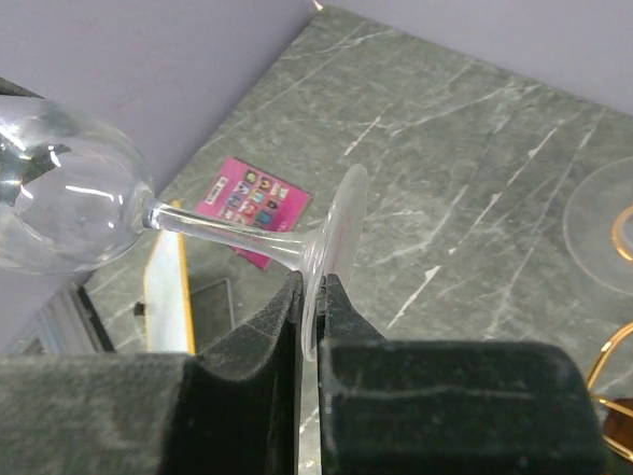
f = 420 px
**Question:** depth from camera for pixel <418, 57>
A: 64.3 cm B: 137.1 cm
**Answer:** A

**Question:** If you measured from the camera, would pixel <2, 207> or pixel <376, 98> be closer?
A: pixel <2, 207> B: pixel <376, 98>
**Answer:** A

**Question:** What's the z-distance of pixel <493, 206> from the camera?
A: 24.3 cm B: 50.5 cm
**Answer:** B

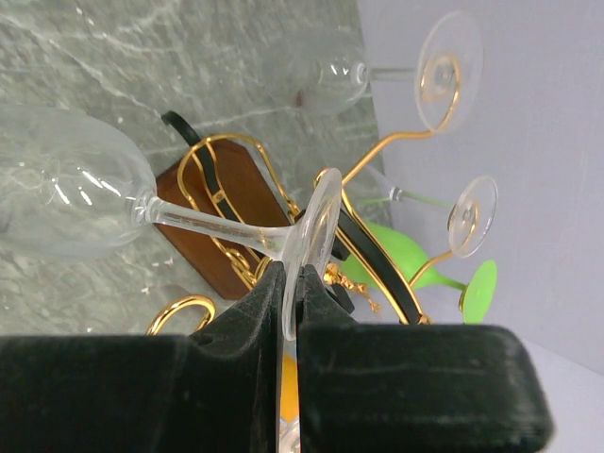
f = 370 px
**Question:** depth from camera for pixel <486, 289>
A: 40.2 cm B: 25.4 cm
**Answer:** A

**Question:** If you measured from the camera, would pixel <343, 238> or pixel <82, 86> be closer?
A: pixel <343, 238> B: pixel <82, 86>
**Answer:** A

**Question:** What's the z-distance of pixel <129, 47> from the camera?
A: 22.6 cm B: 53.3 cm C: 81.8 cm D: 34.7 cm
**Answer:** D

